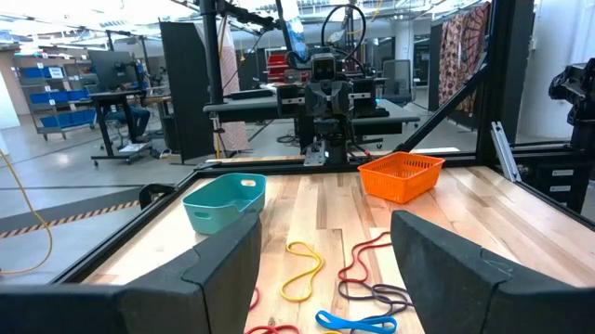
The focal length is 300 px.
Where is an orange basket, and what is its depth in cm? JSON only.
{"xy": [395, 180], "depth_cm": 55.0}
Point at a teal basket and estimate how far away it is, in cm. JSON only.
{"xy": [232, 195], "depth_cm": 62.4}
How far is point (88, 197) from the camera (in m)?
3.188
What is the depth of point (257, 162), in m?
0.849
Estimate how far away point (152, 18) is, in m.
4.355
